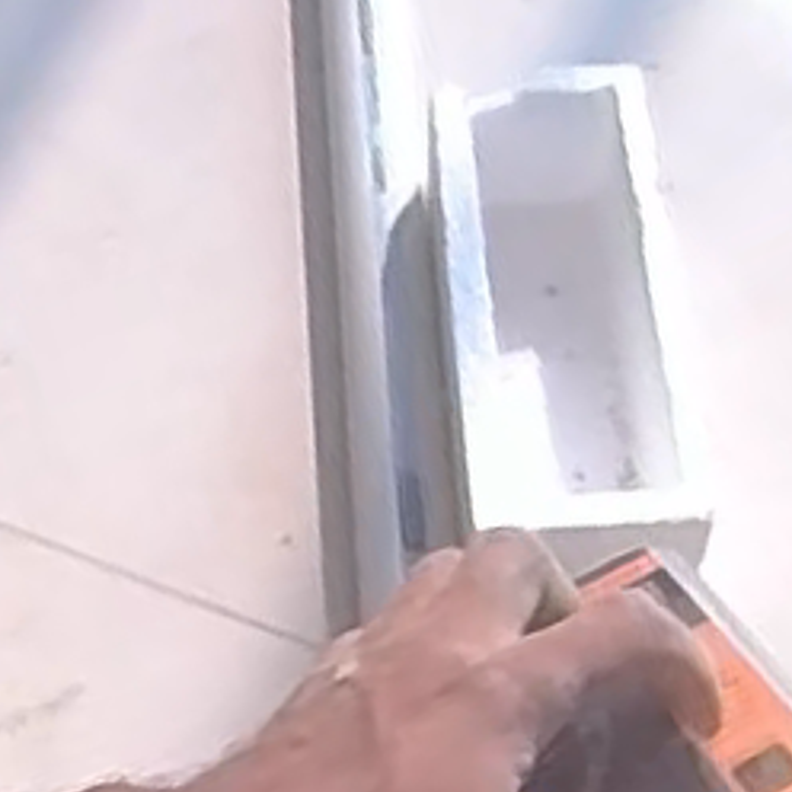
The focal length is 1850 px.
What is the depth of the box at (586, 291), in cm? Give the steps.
Endpoints: (531, 82), (593, 571)
Real size ~ 24.2 cm
Apparent size = sqrt((593 - 531)**2 + (571 - 82)**2) = 493 px
Depth = focal length * real size / apparent size = 1850 * 24.2 / 493 = 90.8 cm
